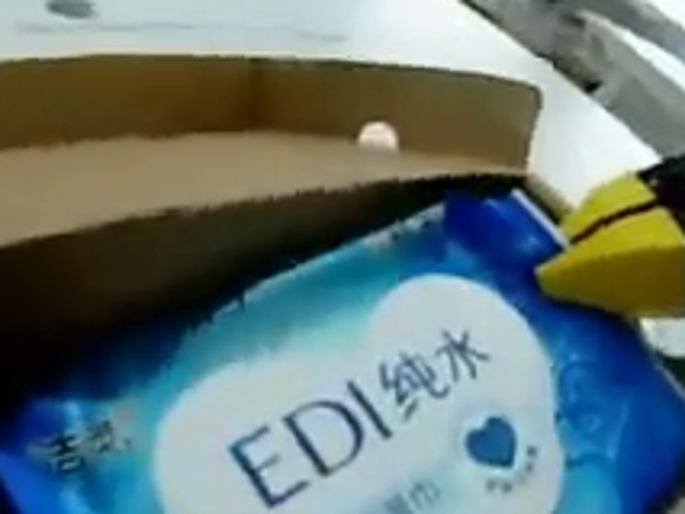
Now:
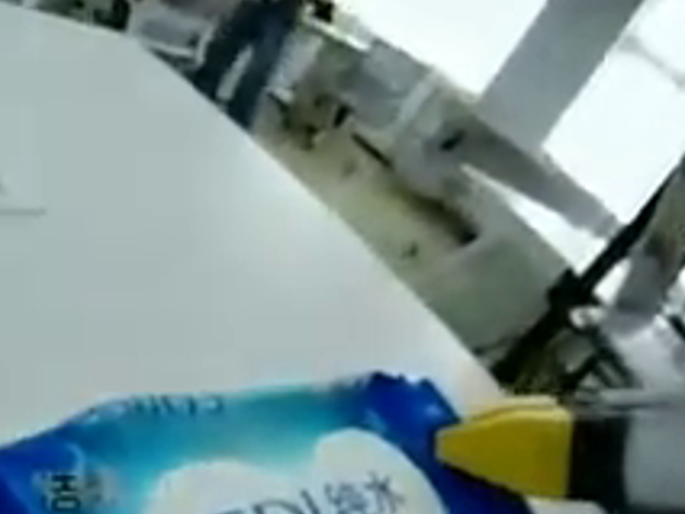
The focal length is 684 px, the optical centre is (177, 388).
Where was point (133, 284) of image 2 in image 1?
hidden
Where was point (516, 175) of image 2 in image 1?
[626, 21]
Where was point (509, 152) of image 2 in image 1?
[614, 1]
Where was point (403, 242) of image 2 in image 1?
hidden
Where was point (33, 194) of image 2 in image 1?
[324, 22]
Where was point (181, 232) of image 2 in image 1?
[436, 53]
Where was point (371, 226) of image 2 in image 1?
hidden
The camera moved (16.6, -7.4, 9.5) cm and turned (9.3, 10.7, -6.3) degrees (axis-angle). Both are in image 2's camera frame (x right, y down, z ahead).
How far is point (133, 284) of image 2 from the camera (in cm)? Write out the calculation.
Match in image 1: hidden, so can't triangulate
Estimated depth ≈ 47.8 cm
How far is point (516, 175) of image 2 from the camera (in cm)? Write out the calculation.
Match in image 1: (626, 21)
Lens distortion: too large to triangulate
Estimated depth ≈ 388.0 cm
